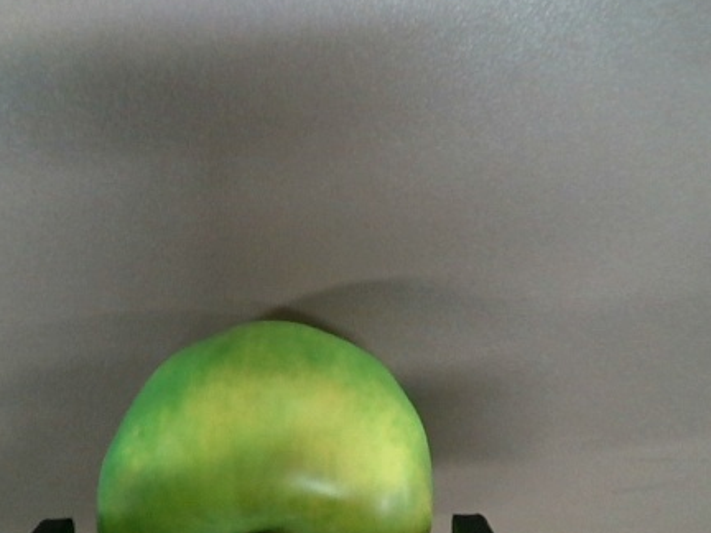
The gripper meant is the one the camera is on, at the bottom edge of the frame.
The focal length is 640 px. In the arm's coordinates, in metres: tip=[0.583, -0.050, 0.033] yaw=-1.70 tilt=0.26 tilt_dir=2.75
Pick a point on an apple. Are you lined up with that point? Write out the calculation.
Apple: at (264, 484)
Spot straight below the gripper: (264, 528)
Gap right in the picture ~ 0.005 m
Gap up in the picture ~ 0.035 m
Picture right, in the arm's axes = (cos(yaw), sin(yaw)) = (cos(-1.70), sin(-1.70)) = (-0.129, -0.992)
Picture up, in the arm's axes = (-sin(yaw), cos(yaw)) = (0.992, -0.129)
Move = gap right * picture right + gap up * picture up = 0.005 * (-0.129, -0.992) + 0.035 * (0.992, -0.129) = (0.034, -0.009) m
New position = tip + move = (0.583, -0.050) + (0.034, -0.009) = (0.617, -0.059) m
Length of the move = sqrt(0.034**2 + (-0.009)**2) = 0.035 m
Lined up (within 0.02 m)? 0.035 >= 0.02, so no
